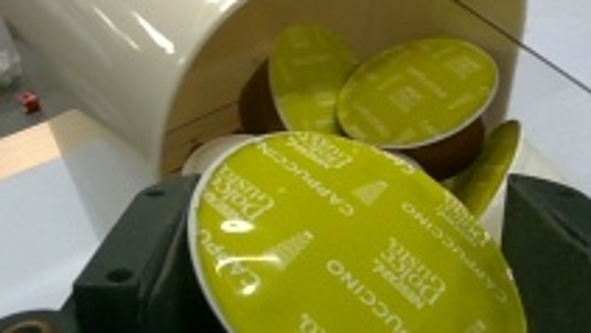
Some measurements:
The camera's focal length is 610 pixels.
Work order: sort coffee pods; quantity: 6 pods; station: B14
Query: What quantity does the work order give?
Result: 6 pods
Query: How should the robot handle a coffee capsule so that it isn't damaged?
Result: Grip it gently by its sides or rim and avoid pressing on the thin foil lid.
Query: Find the distance between the surface at x=261, y=211 and the camera. No need to be exact. Tell me briefly.
Result: It's 84 mm away.
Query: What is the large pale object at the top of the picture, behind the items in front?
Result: It is a shiny white, rounded container lying on its side with its opening facing the camera.
Query: please estimate depth for the surface at x=499, y=37
No need to be exact. Tell me briefly.
Result: I'd estimate 195 mm.
Query: From the camera, how far is the yellow-lidded cappuccino capsule located at x=357, y=278? No need to be exact. Tell me briefly.
Result: Roughly 78 mm from the viewpoint.
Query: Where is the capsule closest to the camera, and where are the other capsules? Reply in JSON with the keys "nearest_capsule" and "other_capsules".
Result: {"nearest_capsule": "between the dark gripper jaws", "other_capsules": "in and at the mouth of the white container"}
Query: What's the range from the camera to the surface at x=141, y=116? No need to be exact. Tell me briefly.
Result: 137 mm or so.
